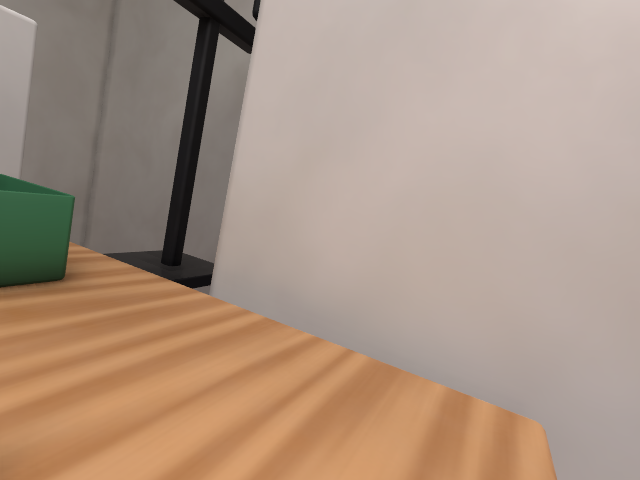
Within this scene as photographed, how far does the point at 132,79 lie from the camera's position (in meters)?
2.363

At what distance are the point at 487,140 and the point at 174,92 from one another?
7.243 ft

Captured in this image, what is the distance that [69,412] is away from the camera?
22.8 centimetres

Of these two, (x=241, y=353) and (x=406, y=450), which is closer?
(x=406, y=450)

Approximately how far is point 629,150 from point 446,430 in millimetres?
321

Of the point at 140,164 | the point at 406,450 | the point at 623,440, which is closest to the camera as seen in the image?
the point at 406,450

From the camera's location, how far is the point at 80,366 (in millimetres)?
278

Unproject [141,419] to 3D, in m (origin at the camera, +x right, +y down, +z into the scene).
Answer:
(-0.111, 0.112, 0.235)

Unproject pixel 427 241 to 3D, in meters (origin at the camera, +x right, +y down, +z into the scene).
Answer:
(0.129, 0.002, 0.452)

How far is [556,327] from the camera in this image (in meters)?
0.398

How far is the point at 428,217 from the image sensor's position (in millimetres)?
451

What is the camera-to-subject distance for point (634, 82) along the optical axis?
0.366 metres

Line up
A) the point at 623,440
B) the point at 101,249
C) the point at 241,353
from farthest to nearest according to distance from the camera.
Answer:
1. the point at 101,249
2. the point at 623,440
3. the point at 241,353

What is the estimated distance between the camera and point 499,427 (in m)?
0.315

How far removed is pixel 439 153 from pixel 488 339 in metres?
0.221

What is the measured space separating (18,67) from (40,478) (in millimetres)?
719

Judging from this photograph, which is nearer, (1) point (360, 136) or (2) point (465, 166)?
(2) point (465, 166)

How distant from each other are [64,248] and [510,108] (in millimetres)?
522

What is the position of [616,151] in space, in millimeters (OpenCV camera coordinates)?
(293, -88, 373)

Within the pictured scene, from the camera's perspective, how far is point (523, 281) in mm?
410

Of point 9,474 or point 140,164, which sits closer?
point 9,474

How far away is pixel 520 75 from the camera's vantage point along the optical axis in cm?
40.7

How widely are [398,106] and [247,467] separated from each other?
0.409 m
